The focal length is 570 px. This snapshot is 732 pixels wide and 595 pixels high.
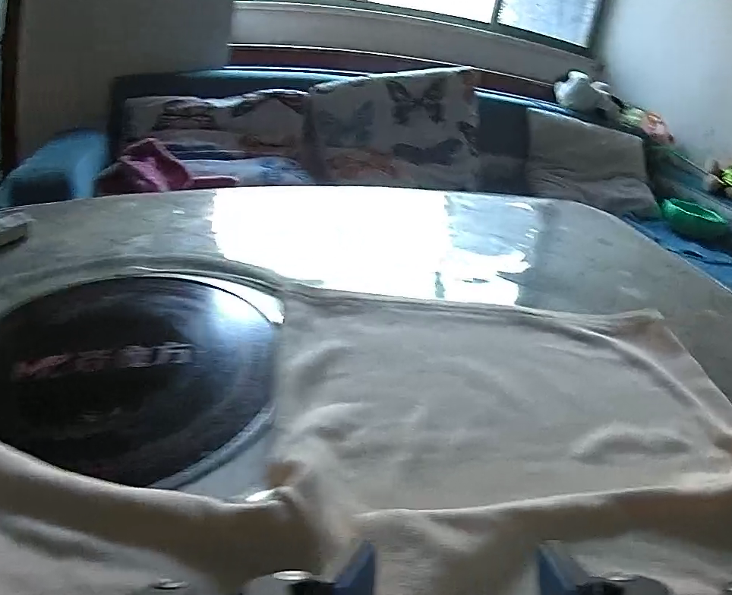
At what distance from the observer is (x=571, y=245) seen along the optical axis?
0.59 metres

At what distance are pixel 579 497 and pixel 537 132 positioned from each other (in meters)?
2.24

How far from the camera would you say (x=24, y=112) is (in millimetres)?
1750

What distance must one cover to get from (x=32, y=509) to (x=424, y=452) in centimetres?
18.5

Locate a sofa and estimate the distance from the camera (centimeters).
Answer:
(380, 133), 196.7 centimeters

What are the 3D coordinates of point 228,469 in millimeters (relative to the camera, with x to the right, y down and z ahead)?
(-65, 76, 244)

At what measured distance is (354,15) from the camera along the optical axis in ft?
8.37

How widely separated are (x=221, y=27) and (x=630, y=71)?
87.50 inches

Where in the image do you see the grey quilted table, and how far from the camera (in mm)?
[721, 292], 547 mm

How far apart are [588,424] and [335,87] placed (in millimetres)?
1827

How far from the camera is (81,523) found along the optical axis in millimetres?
201

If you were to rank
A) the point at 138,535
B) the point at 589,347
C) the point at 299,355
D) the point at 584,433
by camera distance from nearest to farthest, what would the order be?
the point at 138,535, the point at 584,433, the point at 299,355, the point at 589,347

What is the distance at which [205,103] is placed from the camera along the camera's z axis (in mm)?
1773

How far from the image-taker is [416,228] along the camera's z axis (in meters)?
0.56

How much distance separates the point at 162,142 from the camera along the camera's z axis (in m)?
1.72

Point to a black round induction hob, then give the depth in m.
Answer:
(106,384), 0.298 m

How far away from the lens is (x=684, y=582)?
0.19m

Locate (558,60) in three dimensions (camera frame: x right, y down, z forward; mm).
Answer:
(1035, -1425, 2944)

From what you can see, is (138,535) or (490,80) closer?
(138,535)

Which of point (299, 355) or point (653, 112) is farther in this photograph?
point (653, 112)
